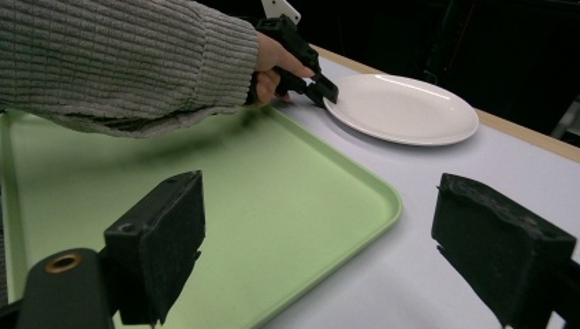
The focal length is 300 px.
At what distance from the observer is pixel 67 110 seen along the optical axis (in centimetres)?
22.3

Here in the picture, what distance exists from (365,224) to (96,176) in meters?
0.25

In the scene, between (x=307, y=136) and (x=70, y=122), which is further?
(x=307, y=136)

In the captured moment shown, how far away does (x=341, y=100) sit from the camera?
0.42 metres

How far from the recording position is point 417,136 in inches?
13.97

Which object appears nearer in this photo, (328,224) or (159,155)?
(328,224)

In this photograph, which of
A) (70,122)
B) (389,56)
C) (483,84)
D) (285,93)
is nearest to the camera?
(70,122)

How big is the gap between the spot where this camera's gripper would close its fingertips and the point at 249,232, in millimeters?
139

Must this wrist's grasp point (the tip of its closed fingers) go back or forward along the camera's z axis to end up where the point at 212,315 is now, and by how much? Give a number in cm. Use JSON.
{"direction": "forward", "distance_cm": 7.2}

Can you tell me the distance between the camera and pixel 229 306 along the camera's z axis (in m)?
0.19

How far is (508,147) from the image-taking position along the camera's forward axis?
0.35 metres

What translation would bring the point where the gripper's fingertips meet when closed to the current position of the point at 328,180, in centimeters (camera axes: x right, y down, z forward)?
(2.9, 0.9, 17.5)

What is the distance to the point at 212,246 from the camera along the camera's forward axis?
0.23 meters

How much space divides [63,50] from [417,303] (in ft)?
0.97

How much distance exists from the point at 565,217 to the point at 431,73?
1599 mm

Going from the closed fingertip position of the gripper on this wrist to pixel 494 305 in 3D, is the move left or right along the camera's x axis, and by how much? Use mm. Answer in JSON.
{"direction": "right", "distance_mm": 44}

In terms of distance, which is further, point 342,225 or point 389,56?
point 389,56

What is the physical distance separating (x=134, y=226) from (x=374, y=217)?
0.22 meters

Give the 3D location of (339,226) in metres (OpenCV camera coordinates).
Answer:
(0.041, 0.051, 0.243)

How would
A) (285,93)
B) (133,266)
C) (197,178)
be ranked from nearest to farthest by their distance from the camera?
(133,266) < (197,178) < (285,93)

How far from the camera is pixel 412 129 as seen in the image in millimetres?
375

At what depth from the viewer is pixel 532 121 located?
142.0 centimetres

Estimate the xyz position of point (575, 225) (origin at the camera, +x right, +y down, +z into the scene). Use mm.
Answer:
(252, 54, 261)

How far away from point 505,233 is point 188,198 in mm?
82

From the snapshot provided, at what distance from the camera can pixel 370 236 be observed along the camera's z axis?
0.23 m

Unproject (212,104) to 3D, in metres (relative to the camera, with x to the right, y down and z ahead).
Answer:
(-0.076, -0.059, 0.294)

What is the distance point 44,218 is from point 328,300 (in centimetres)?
23.5
